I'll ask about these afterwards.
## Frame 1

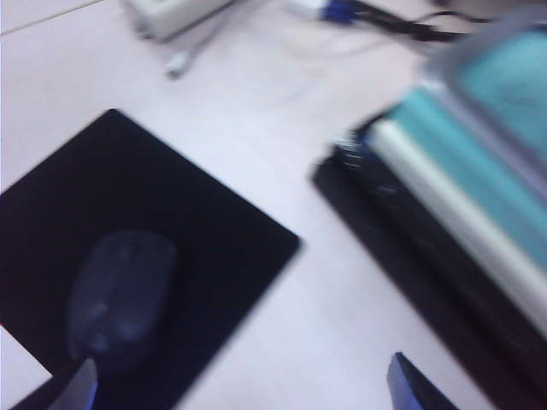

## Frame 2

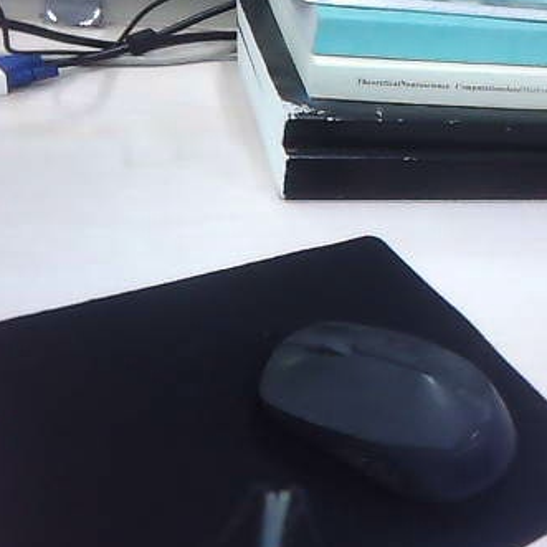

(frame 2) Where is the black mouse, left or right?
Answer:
right
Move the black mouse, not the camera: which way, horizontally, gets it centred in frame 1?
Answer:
right
